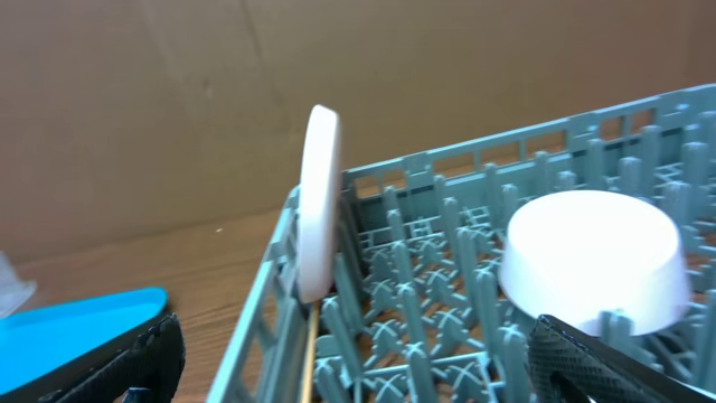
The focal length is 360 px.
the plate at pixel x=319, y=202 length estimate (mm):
162
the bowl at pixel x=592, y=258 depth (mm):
221
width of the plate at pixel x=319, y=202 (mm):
28
